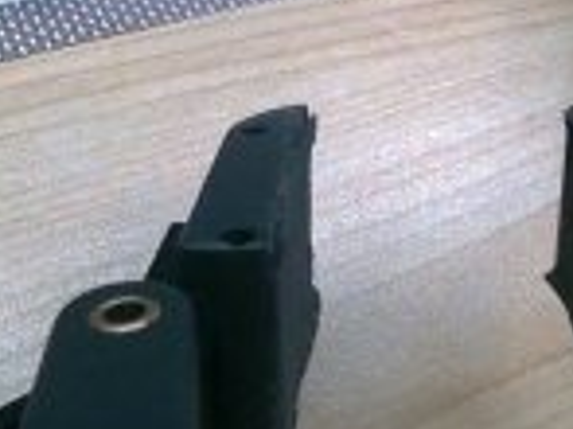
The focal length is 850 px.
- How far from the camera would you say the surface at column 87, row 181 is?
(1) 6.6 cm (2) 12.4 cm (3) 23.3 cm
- 2
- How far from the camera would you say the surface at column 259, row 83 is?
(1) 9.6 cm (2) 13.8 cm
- 2
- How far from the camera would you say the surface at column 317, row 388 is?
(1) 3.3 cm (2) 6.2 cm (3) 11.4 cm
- 3
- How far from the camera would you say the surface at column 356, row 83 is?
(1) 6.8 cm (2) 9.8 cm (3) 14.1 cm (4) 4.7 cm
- 3
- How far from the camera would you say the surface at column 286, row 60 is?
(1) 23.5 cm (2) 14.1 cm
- 2
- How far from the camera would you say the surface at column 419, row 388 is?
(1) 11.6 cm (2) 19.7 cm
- 1
